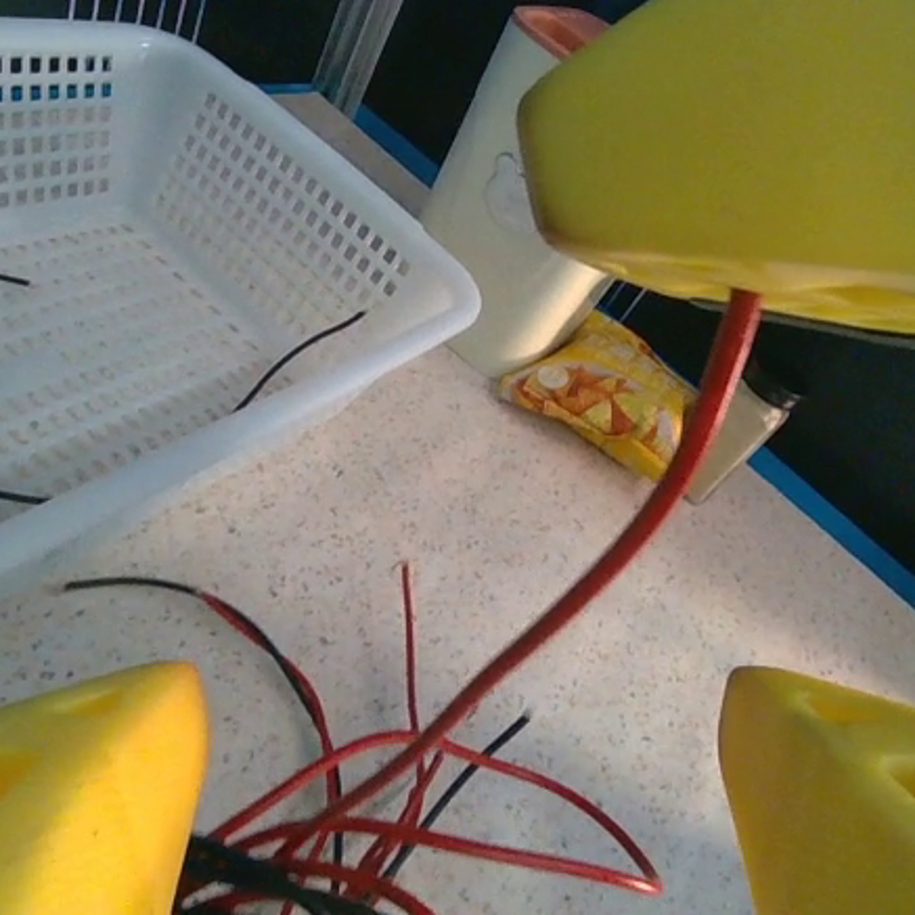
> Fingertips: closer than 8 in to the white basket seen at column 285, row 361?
No.
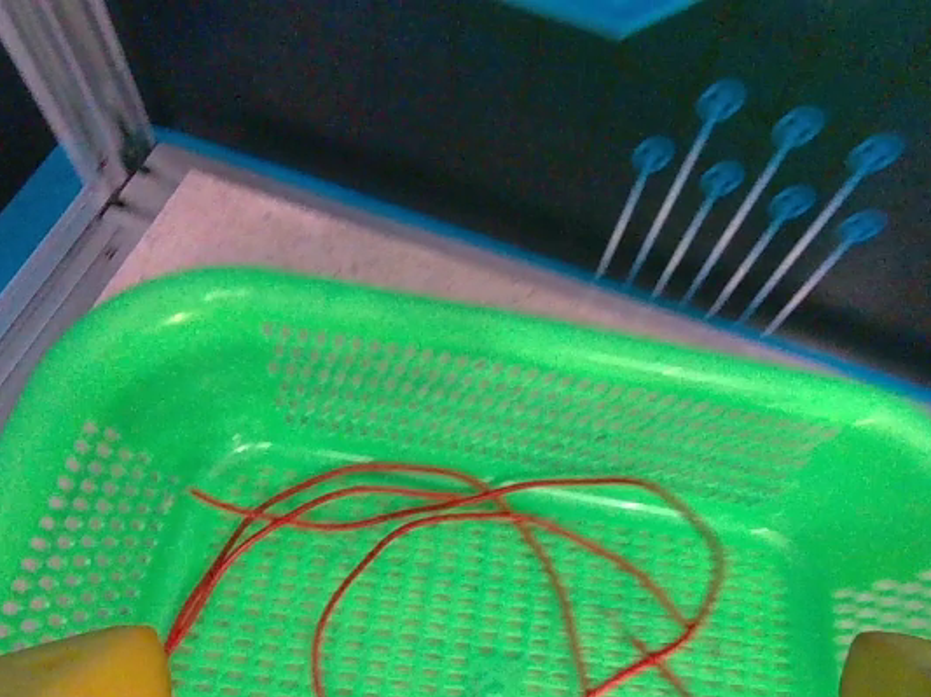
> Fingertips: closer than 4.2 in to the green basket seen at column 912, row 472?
No.
